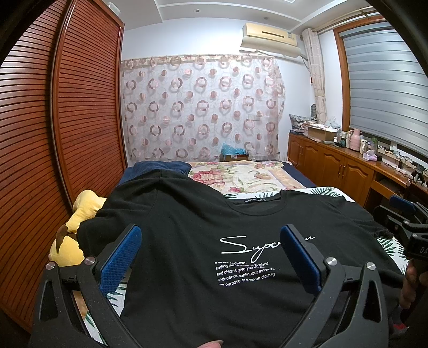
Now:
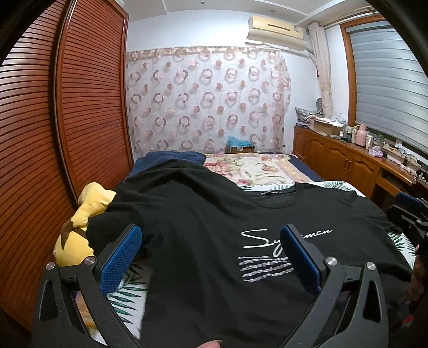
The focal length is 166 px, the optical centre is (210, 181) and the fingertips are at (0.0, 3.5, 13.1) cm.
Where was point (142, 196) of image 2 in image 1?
[127, 203]
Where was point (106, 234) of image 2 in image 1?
[98, 239]
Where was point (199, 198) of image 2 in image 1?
[180, 206]
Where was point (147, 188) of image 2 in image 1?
[132, 196]
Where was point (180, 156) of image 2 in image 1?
[165, 166]
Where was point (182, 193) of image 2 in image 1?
[164, 202]
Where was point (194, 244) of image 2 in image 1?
[171, 249]
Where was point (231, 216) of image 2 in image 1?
[212, 223]
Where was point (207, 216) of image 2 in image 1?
[187, 223]
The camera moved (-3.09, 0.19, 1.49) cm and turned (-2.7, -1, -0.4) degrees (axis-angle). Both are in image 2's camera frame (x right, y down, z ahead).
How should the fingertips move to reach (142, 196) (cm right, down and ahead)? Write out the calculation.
Match in image 1: (127, 203)
Lens distortion: too large to triangulate
Depth by eye ~ 24.8 cm
Right of the camera ~ -10.8 cm
Down from the camera ~ 2.4 cm
From the fingertips = (right, down, depth) - fingertips = (-10.8, 2.4, 24.8) - (0.0, 3.5, 13.1) = (-10.8, -1.1, 11.7) cm
Would closing now pinch that exact spot? no
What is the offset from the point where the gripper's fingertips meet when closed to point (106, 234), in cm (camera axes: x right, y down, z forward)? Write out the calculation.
Match in image 1: (98, 239)
Lens distortion: too large to triangulate
Depth by eye ~ 19.7 cm
Right of the camera ~ -15.0 cm
Down from the camera ~ 7.7 cm
From the fingertips = (right, down, depth) - fingertips = (-15.0, 7.7, 19.7) - (0.0, 3.5, 13.1) = (-15.0, 4.2, 6.6) cm
Would closing now pinch that exact spot? no
